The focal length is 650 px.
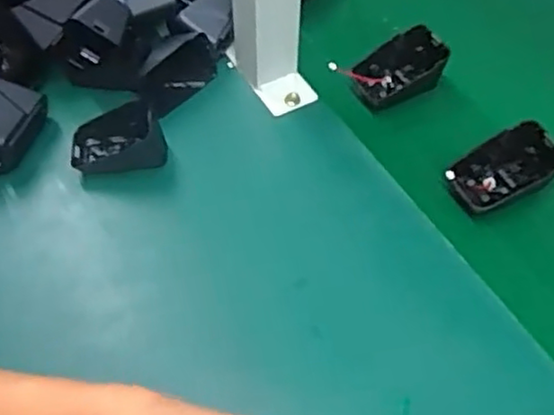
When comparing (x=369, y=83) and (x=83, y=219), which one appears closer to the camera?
(x=83, y=219)

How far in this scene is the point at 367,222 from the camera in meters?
0.464

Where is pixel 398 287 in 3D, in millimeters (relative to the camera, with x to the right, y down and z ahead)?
(80, 53, 436)

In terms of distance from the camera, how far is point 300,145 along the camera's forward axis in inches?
19.98

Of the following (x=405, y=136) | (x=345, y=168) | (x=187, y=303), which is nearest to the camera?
(x=187, y=303)

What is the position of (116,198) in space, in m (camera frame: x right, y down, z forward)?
(-0.119, -0.007, 0.475)

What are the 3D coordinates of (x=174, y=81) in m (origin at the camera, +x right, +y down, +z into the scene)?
(-0.086, -0.105, 0.539)

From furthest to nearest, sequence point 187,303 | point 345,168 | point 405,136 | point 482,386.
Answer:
point 405,136, point 345,168, point 187,303, point 482,386

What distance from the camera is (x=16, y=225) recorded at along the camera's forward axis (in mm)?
459

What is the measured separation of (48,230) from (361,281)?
223 mm

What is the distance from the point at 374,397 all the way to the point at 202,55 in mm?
299

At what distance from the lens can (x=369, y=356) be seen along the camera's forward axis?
414 mm

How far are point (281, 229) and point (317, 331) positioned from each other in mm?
79

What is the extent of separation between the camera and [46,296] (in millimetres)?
425

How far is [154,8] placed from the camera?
51.3 centimetres

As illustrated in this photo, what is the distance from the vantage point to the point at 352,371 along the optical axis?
0.409 m

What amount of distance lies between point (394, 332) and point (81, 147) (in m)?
0.267

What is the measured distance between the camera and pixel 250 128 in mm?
517

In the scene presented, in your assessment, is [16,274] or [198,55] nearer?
[16,274]

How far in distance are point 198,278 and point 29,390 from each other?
5.85 inches

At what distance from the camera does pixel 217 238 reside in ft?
1.509

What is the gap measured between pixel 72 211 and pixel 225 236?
0.114 meters

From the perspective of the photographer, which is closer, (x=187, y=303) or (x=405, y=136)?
(x=187, y=303)
